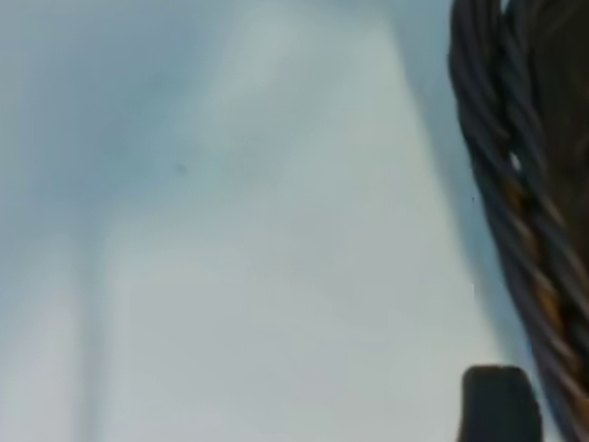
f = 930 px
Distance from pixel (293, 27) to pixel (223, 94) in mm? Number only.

33

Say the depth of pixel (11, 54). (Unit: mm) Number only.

330

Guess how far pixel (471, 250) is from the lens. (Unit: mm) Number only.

307

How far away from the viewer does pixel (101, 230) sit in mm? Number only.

333

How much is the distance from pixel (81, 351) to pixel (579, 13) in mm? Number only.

205

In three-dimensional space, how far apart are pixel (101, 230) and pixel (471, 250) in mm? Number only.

128

